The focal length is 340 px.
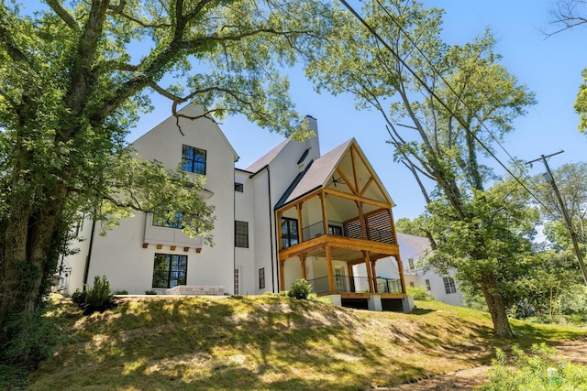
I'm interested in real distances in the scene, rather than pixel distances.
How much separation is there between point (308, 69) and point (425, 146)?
23.4 ft

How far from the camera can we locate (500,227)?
14789 mm

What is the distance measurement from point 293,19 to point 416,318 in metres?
14.8

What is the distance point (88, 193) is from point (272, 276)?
483 inches

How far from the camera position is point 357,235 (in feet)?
73.8

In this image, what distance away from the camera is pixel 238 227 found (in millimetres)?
20375

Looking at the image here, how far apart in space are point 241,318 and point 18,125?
315 inches

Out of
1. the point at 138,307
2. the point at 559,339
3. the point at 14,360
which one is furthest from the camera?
the point at 559,339

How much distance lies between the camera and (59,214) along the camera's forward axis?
29.4 ft

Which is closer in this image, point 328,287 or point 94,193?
point 94,193

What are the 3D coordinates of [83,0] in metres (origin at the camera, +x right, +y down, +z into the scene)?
(-7.90, -7.36, 12.68)

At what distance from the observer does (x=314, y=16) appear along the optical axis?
50.0 feet

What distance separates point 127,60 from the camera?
1298cm

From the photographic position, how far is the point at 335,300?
633 inches

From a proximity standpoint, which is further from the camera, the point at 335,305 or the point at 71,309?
the point at 335,305

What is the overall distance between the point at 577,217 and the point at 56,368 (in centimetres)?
4458

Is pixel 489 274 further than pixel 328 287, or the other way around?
pixel 328 287

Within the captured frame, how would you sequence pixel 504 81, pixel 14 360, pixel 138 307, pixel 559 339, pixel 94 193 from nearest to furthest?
1. pixel 14 360
2. pixel 94 193
3. pixel 138 307
4. pixel 559 339
5. pixel 504 81

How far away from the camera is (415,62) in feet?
56.9

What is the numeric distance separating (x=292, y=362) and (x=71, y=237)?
7392mm

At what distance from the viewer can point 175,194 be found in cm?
1246

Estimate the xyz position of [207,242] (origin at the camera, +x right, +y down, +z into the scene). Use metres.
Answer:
(-4.30, 2.35, 16.88)

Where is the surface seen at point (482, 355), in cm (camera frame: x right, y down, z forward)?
(631, 535, 1120)
